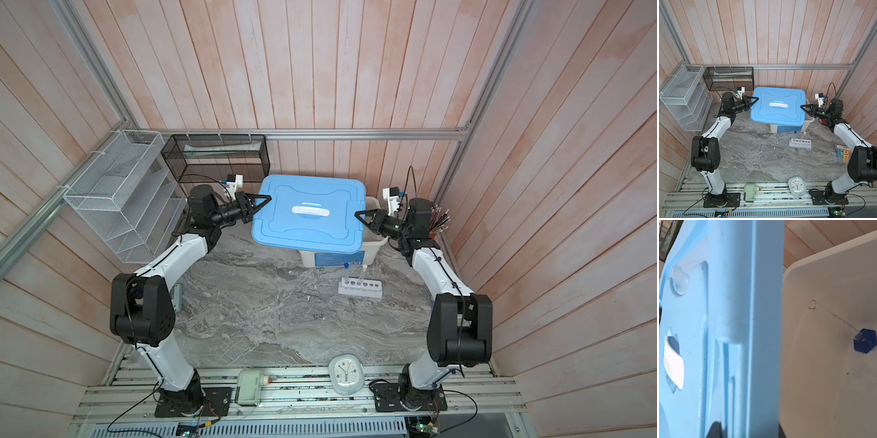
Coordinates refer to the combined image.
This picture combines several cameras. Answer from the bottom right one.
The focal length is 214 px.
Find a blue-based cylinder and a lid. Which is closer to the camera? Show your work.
Blue-based cylinder: pixel (864, 341), depth ≈ 36.6 cm
Lid: pixel (728, 288), depth ≈ 7.3 cm
Depths: 7.3 < 36.6
Closer: lid
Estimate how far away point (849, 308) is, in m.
0.361
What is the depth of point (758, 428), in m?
0.070
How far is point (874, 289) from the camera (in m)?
0.288
